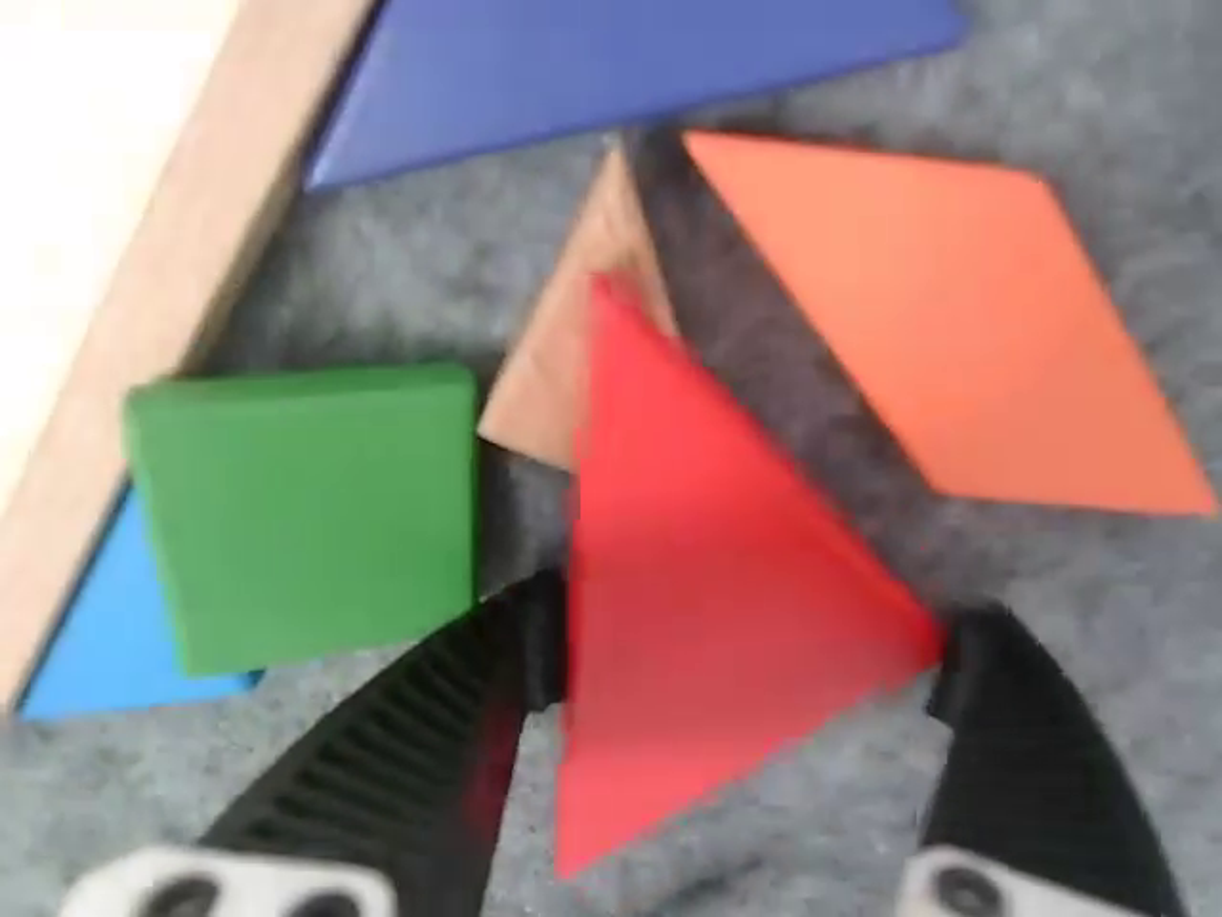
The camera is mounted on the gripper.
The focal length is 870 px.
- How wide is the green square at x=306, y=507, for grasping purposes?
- about 3.6 centimeters
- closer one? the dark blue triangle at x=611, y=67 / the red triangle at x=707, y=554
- the dark blue triangle
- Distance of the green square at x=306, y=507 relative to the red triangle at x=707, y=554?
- about 4.7 centimeters
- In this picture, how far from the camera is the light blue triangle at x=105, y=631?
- about 11.1 centimeters
